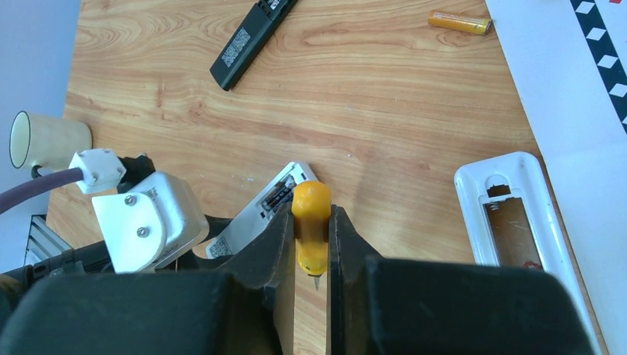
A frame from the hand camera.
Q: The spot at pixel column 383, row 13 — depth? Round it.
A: Approx. 0.27 m
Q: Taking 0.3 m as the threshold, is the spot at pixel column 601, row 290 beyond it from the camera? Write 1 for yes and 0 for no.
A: 0
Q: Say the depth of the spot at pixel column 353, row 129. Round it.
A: Approx. 0.27 m
